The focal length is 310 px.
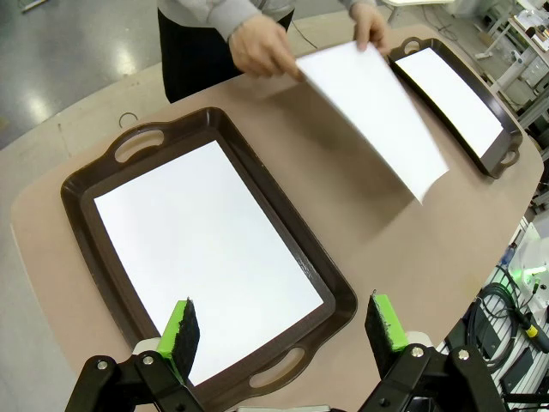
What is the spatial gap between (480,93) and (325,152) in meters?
0.561

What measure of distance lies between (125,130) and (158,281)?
23.4 cm

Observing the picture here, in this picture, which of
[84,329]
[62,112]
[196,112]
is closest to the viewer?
[84,329]

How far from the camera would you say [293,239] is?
44.6 cm

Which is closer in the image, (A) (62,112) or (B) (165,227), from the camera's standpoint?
(B) (165,227)

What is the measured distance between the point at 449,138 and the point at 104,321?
2.414ft

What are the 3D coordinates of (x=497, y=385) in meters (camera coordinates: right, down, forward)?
(0.587, 0.459, 0.558)

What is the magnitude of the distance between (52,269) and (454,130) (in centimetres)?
79.3

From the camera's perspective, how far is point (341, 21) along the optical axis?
2.101 metres

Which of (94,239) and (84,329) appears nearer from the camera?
(84,329)

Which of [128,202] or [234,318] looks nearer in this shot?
[234,318]

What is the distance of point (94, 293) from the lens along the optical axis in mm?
373

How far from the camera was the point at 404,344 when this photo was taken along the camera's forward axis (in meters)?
0.099

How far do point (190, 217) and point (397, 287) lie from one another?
0.334m

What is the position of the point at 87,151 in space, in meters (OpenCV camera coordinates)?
(-0.306, -0.096, 0.441)

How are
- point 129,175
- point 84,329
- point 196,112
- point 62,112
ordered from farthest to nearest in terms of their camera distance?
point 62,112, point 196,112, point 129,175, point 84,329

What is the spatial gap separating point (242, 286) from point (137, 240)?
15.9 centimetres

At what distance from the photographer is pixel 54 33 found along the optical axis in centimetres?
150.5

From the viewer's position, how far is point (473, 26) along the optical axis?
8.543 feet

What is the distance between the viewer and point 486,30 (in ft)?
8.690

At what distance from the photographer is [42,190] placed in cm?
40.3

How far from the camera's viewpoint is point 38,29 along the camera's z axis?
4.932ft

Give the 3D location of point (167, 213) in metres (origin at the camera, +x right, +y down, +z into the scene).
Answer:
(-0.150, 0.005, 0.425)
